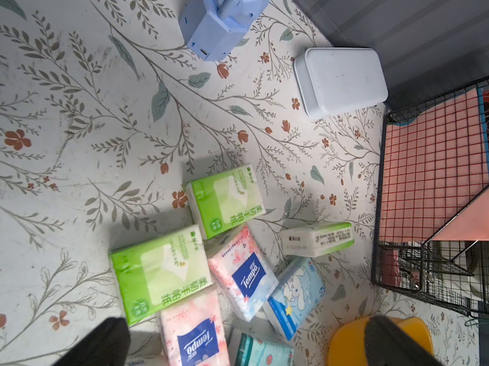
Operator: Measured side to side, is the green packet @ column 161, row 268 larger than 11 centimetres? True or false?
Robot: false
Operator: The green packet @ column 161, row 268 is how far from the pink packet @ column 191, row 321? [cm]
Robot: 5.0
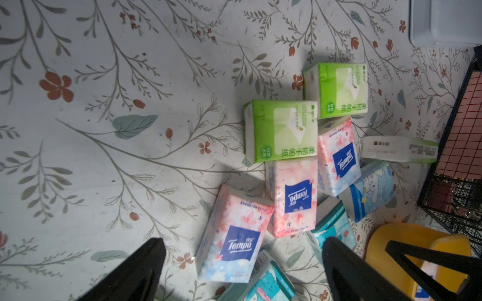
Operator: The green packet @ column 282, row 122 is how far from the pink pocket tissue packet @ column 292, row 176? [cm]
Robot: 5.0
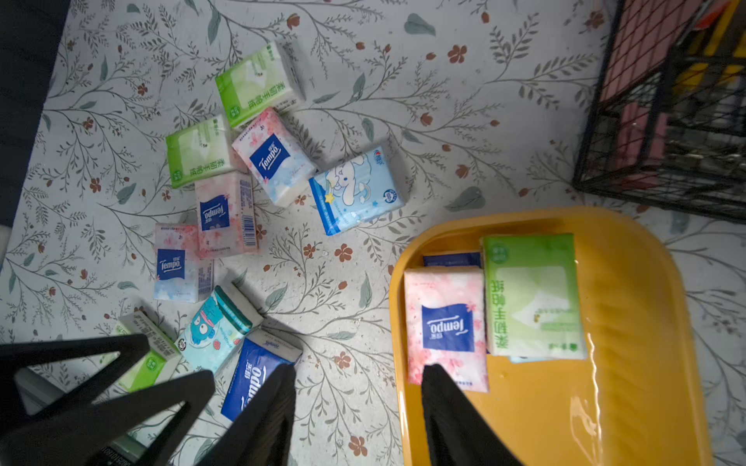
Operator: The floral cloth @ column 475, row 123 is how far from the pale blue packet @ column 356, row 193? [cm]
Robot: 12.6
